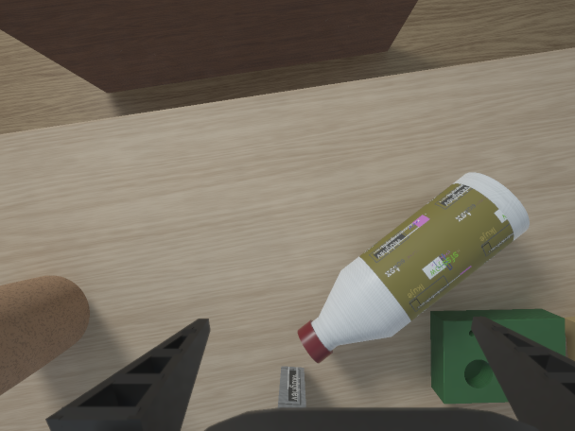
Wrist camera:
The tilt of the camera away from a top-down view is 2 degrees.
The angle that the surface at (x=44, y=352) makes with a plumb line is 2 degrees.
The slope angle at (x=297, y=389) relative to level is 90 degrees.
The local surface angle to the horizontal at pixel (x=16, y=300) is 89 degrees.
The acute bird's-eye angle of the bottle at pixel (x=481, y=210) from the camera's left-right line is 38 degrees.
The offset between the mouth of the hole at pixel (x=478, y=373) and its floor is 0.6 inches.
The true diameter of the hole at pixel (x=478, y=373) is 1.0 inches.
